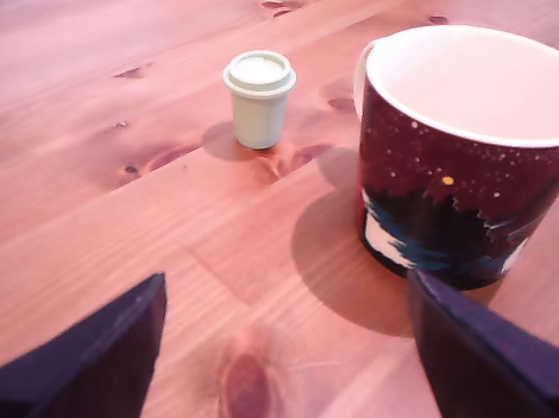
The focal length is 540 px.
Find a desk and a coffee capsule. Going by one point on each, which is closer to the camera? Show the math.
Desk: at (58, 56), depth ≈ 35.4 cm
Coffee capsule: at (259, 100), depth ≈ 25.9 cm
Depths: 25.9 < 35.4
Answer: coffee capsule
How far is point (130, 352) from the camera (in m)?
0.105
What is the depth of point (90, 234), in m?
0.234
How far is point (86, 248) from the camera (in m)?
0.228
